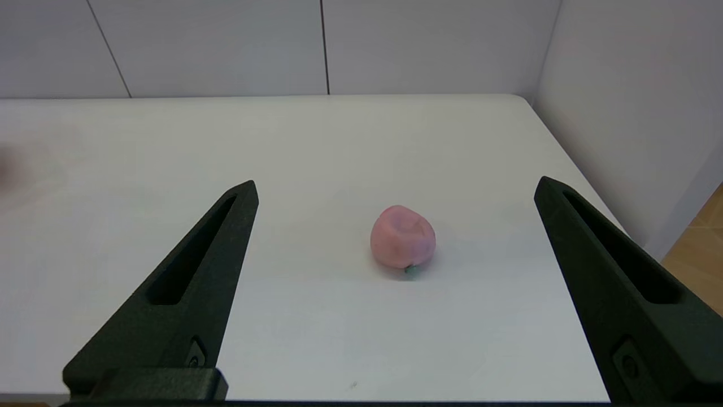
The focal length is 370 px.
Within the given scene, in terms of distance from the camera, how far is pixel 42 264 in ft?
1.20

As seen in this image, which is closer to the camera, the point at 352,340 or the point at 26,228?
the point at 352,340

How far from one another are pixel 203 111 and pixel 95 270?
37.9 cm

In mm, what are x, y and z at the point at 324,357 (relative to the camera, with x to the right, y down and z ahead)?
(-29, 116, 279)

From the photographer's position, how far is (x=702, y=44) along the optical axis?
336 mm

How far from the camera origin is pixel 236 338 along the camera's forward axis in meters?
0.29

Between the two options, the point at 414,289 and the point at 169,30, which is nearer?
the point at 414,289

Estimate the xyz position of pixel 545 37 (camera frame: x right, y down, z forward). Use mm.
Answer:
(316, -290, 626)

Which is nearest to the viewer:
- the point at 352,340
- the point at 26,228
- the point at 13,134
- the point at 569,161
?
the point at 352,340

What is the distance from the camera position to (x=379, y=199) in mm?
435

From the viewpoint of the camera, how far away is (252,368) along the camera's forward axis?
273 mm

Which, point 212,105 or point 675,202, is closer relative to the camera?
point 675,202

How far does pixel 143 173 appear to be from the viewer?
1.632 feet

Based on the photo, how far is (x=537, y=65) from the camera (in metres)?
0.66

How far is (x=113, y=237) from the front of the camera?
1.296 ft

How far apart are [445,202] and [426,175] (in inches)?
2.36

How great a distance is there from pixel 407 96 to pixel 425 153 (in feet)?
0.71

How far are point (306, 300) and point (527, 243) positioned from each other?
0.744 feet

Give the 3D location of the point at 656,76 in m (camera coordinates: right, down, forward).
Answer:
(0.315, -0.138, 0.388)

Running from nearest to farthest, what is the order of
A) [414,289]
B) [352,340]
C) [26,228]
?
[352,340] < [414,289] < [26,228]

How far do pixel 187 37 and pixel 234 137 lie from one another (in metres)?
0.23

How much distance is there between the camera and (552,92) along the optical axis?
623 millimetres

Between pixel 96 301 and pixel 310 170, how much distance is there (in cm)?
27.2
